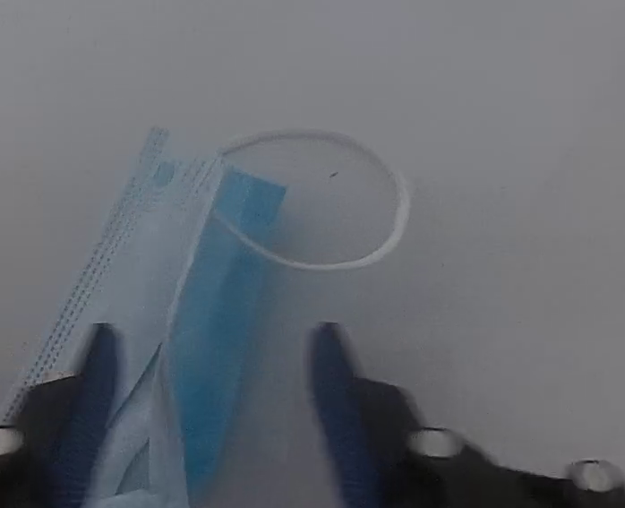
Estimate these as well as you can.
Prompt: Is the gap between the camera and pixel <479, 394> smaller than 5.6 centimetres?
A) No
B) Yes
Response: A

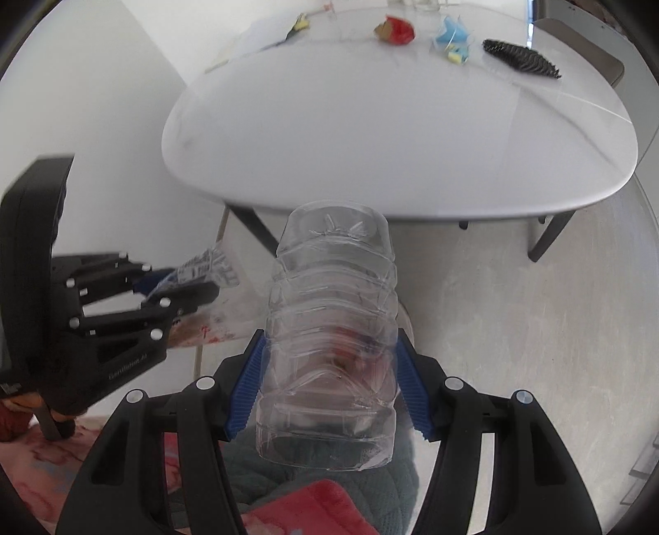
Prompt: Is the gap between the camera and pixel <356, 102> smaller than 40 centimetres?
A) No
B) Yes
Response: B

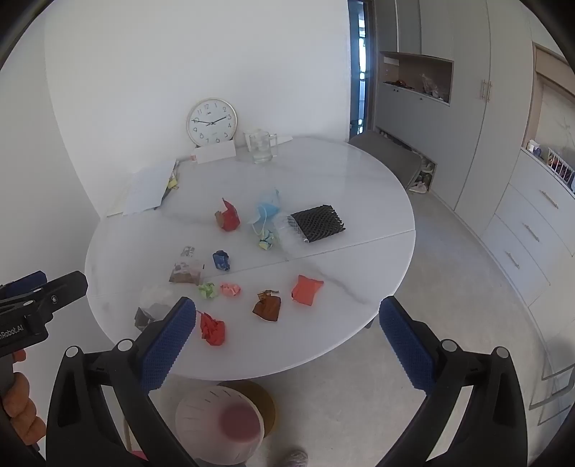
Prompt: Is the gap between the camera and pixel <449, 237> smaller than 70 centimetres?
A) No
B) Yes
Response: A

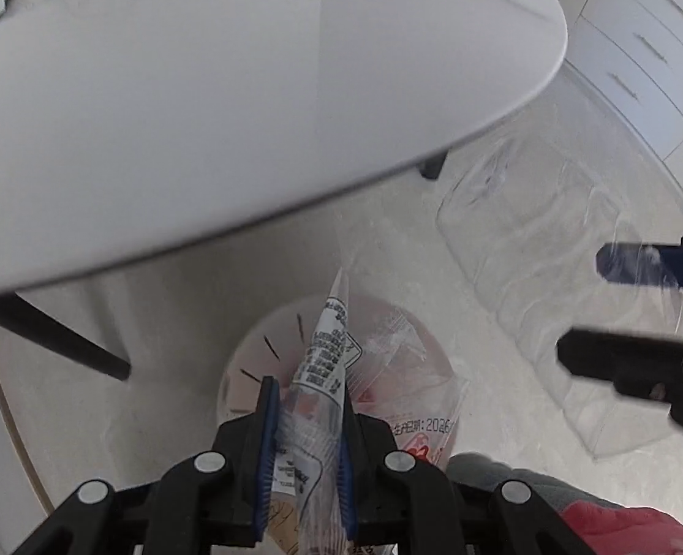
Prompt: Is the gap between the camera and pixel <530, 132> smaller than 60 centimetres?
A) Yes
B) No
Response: B

